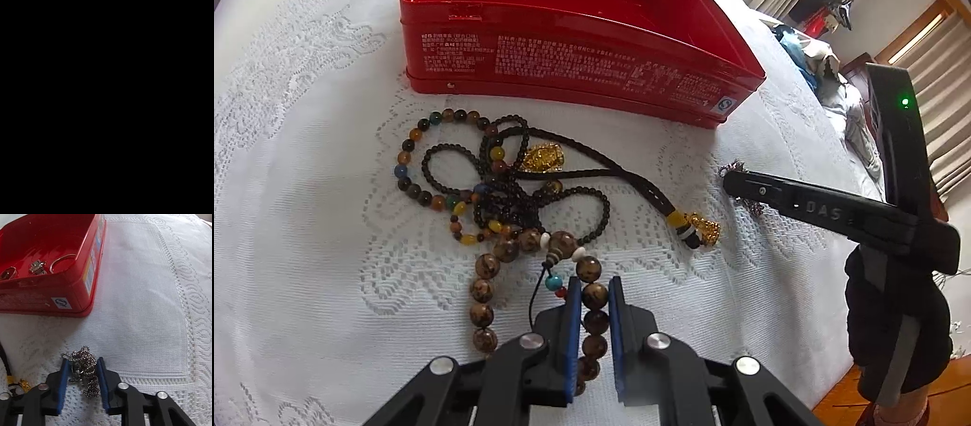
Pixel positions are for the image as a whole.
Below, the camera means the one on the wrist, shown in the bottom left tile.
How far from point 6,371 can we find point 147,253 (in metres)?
0.256

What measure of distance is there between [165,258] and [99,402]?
0.207 metres

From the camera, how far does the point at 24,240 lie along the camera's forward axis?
0.789ft

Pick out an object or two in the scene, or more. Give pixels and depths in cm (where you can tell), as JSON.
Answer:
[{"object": "dark stone", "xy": [7, 274], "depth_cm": 18.3}, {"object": "red tin box", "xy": [31, 302], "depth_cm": 11.7}, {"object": "silver ball chain", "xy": [89, 370]}, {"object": "thin round ring", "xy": [62, 265]}]

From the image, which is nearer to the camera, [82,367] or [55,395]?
[55,395]

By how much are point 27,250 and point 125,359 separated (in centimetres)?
28.0

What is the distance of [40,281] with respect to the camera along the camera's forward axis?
86 mm

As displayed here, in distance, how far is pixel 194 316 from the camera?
0.132 m

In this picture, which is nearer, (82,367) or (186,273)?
(82,367)

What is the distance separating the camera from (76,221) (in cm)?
22.0

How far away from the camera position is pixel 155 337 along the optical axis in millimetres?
125

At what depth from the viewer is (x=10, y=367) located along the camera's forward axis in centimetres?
11.9

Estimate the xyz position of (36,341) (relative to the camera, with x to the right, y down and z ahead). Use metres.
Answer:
(-0.077, 0.024, 0.132)

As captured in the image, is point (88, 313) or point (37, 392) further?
point (88, 313)

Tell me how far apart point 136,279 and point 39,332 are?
5.24 inches

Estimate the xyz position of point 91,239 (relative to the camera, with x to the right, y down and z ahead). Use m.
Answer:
(-0.011, -0.079, 0.111)

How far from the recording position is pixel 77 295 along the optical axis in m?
0.107

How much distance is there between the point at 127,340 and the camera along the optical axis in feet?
0.414
